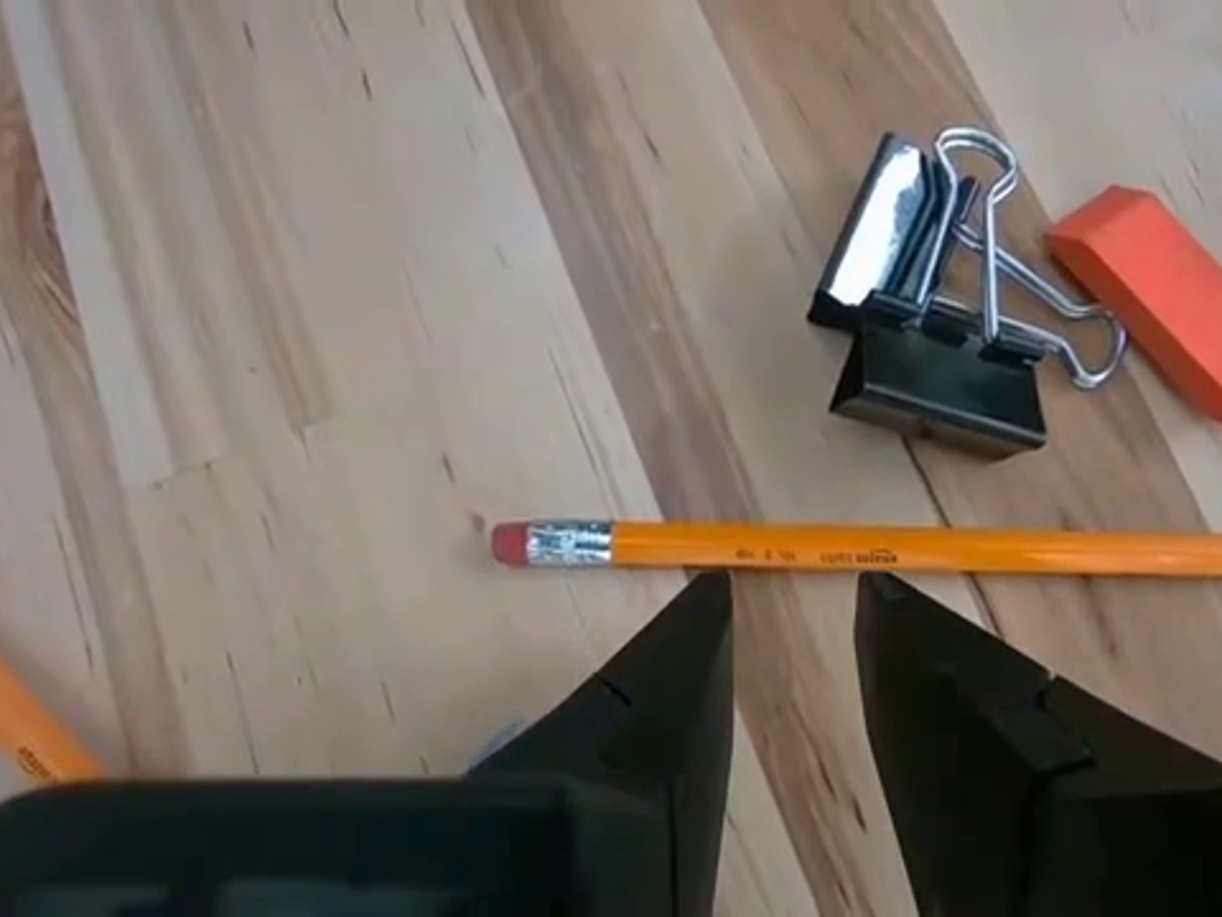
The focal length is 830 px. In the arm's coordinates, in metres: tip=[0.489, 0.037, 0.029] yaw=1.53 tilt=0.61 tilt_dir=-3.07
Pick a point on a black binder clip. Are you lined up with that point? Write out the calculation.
Black binder clip: pixel (933, 304)
Spot straight below the gripper: (807, 621)
Gap right in the picture ≈ 0.022 m
Gap up in the picture ≈ 0.053 m
Picture right, in the arm's axes = (cos(yaw), sin(yaw)) = (cos(1.53), sin(1.53)) = (0.041, 0.999)
Picture up, in the arm's axes = (-sin(yaw), cos(yaw)) = (-0.999, 0.041)
Move = gap right × picture right + gap up × picture up = 0.022 × (0.041, 0.999) + 0.053 × (-0.999, 0.041) = (-0.052, 0.024) m
Target = tip + move = (0.489, 0.037) + (-0.052, 0.024) = (0.437, 0.061) m
Distance to move = √((-0.052)² + 0.024²) = 0.057 m
Lined up (within 0.02 m)? 0.057 ≥ 0.02, so no
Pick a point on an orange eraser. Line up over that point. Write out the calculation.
Orange eraser: pixel (1182, 301)
Spot straight below the gripper: (807, 621)
Gap right in the picture ≈ 0.066 m
Gap up in the picture ≈ 0.055 m
Picture right, in the arm's axes = (cos(yaw), sin(yaw)) = (cos(1.53), sin(1.53)) = (0.041, 0.999)
Picture up, in the arm's axes = (-sin(yaw), cos(yaw)) = (-0.999, 0.041)
Move = gap right × picture right + gap up × picture up = 0.066 × (0.041, 0.999) + 0.055 × (-0.999, 0.041) = (-0.052, 0.068) m
Target = tip + move = (0.489, 0.037) + (-0.052, 0.068) = (0.437, 0.105) m
Distance to move = √((-0.052)² + 0.068²) = 0.086 m
Already lined up (within 0.02 m)? 0.086 ≥ 0.02, so no
